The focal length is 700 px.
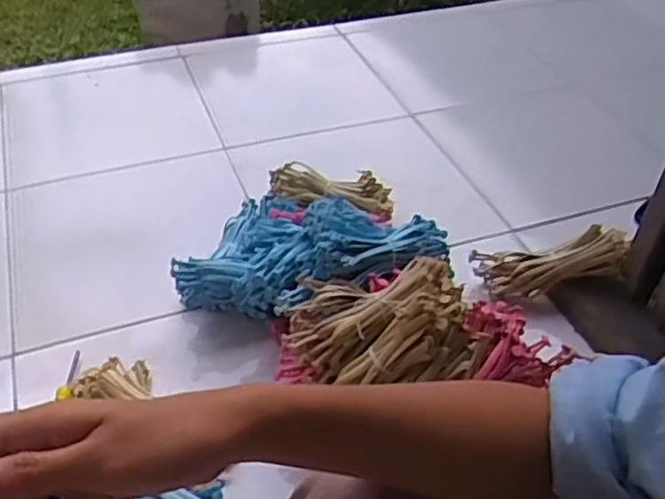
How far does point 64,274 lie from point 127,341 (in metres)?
0.71

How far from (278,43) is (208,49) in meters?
0.15

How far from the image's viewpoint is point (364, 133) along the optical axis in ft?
4.24

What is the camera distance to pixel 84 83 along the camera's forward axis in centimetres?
147.8

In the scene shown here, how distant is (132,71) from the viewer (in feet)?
4.95

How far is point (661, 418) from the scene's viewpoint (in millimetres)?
318

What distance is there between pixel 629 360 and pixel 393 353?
1.259 feet

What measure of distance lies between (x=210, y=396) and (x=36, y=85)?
1.32 m

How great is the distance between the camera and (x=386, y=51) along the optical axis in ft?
5.17

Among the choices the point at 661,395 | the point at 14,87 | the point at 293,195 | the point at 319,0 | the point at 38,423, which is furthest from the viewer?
the point at 319,0

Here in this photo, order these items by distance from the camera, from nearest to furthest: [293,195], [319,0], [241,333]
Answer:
1. [241,333]
2. [293,195]
3. [319,0]

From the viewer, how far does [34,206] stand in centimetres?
141.4

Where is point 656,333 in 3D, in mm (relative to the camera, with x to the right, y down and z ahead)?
(438, 113, 944)

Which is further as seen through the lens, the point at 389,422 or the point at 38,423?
the point at 389,422

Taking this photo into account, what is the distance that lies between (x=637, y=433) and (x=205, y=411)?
0.663 ft

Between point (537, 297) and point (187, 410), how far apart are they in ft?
2.54

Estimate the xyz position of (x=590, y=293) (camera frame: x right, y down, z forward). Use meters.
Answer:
(0.353, 0.060, 0.958)

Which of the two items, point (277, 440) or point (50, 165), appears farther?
point (50, 165)

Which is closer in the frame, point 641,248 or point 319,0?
point 641,248

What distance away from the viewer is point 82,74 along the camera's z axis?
1.47 meters

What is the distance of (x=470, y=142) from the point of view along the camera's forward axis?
1.61 m

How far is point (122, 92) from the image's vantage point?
1.51 metres

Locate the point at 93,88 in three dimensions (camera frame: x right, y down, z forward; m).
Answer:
(-0.510, -0.342, 1.489)
